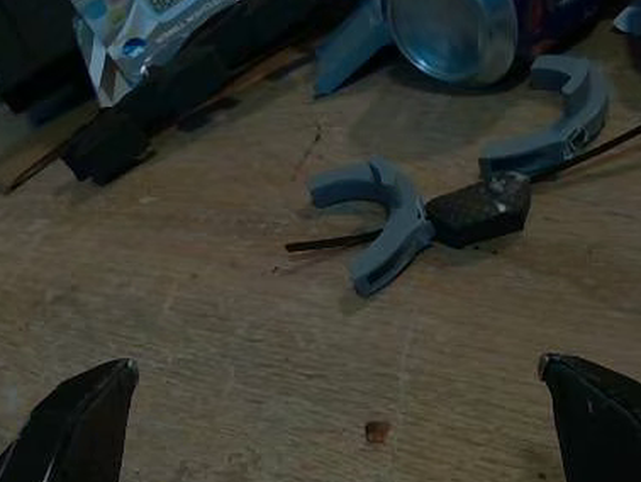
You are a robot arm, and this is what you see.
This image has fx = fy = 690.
range to point (x=163, y=123) ... 13.8 inches.
the silver can located at (x=467, y=2) range from camera ... 9.8 inches.
line length point (x=314, y=328) to the silver can located at (x=467, y=2) ... 5.1 inches.
camera depth of point (x=346, y=372) ... 7.2 inches.
depth to point (x=462, y=448) ... 6.0 inches.
line length point (x=462, y=448) to point (x=99, y=331) ... 5.6 inches.
